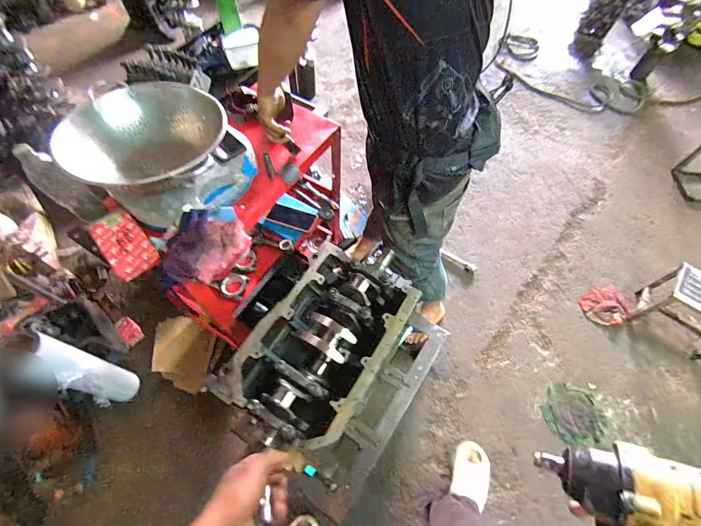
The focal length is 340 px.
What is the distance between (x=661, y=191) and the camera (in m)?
1.881

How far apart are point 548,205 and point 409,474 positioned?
1.495 m

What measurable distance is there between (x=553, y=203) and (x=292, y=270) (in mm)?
1501

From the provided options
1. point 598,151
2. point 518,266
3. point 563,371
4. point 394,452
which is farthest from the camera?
point 598,151

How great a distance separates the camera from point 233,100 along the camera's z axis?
1.042 m

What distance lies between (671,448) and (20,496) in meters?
2.352

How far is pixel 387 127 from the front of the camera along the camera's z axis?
0.716m

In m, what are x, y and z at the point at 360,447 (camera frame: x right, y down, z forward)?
(0.028, 0.518, 0.960)

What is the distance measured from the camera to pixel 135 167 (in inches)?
31.89

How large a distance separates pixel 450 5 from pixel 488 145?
336 millimetres

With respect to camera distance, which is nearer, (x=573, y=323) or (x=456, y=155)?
(x=456, y=155)

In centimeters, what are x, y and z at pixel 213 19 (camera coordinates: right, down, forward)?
(-58.5, -103.4, 145.1)

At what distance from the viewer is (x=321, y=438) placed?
27.40 inches

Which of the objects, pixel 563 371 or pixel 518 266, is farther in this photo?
pixel 518 266

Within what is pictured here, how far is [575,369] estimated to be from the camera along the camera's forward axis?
140.7 cm

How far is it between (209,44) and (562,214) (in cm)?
181.0

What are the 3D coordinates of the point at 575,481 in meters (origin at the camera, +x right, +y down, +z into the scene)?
(0.202, 0.196, 0.306)

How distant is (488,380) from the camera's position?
1.386 metres

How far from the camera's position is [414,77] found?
61.9cm

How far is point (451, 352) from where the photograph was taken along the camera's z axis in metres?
1.423

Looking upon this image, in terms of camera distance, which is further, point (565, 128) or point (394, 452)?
point (565, 128)

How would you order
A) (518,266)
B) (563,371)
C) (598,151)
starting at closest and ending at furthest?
(563,371) → (518,266) → (598,151)

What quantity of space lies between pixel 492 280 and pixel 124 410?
1.622 meters
